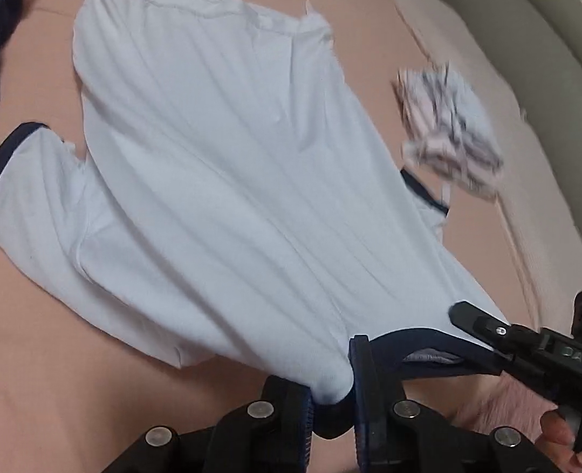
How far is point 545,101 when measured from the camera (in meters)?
0.77

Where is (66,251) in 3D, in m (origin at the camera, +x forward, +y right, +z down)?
(0.201, -0.164, 0.007)

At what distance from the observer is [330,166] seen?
344mm

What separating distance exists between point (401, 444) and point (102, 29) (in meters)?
0.42

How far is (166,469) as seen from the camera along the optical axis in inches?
2.43

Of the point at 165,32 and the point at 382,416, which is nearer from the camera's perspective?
the point at 382,416

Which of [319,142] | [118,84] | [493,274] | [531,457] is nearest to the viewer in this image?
[531,457]

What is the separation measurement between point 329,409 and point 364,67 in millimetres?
564

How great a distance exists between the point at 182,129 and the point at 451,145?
41.7 cm

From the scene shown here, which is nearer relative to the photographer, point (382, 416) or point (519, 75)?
point (382, 416)

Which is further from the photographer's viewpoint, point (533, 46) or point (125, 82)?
point (533, 46)

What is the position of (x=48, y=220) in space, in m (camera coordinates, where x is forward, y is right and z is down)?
(0.198, -0.180, -0.015)

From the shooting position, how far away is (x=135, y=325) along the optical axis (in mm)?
207

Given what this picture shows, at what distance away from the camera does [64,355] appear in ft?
0.59

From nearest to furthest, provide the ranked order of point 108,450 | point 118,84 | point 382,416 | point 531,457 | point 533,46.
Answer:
point 531,457 → point 382,416 → point 108,450 → point 118,84 → point 533,46

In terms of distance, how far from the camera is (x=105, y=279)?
0.19m

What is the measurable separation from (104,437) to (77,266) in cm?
11.8

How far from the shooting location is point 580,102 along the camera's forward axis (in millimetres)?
675

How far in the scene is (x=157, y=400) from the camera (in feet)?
0.67

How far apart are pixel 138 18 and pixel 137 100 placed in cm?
14.7

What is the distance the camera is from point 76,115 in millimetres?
247

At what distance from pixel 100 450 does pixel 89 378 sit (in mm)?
51

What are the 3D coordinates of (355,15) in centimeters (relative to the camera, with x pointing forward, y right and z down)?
(60.4, 12.3, -48.8)
